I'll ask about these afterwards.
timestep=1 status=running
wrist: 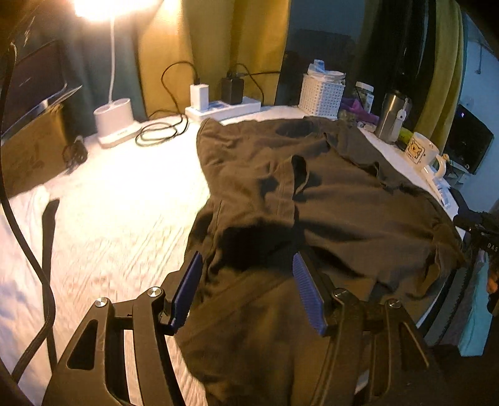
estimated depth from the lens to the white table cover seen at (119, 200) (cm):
21.7
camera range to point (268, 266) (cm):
17.3
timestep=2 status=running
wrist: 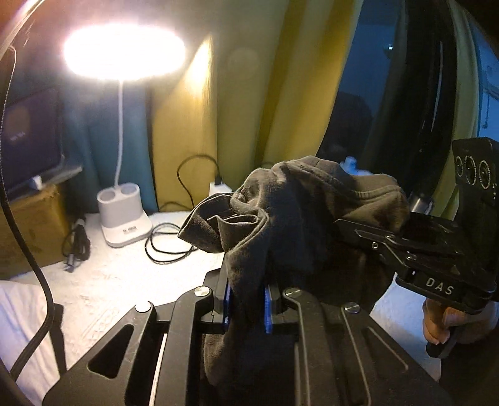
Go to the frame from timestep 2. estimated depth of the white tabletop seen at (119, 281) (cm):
22.9
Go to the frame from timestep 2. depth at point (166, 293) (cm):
23.9
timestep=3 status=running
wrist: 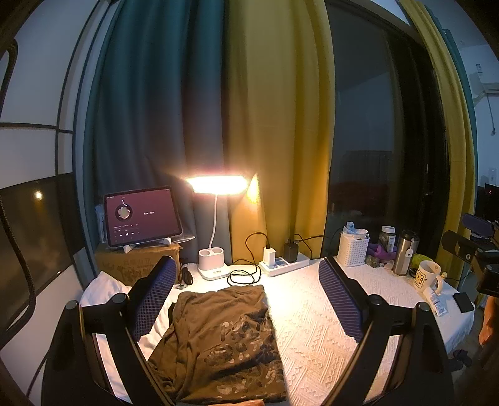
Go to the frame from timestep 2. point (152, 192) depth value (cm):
36.1
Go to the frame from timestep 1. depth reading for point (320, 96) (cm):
41.9
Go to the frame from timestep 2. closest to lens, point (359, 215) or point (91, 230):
point (359, 215)
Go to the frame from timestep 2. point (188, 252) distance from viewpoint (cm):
31.5
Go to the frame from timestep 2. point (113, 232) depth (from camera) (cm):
29.2
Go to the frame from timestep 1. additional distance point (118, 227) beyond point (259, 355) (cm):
7.5
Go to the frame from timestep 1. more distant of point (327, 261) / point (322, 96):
point (322, 96)
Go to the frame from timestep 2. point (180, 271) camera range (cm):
27.9
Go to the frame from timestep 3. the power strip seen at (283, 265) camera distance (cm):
64.8
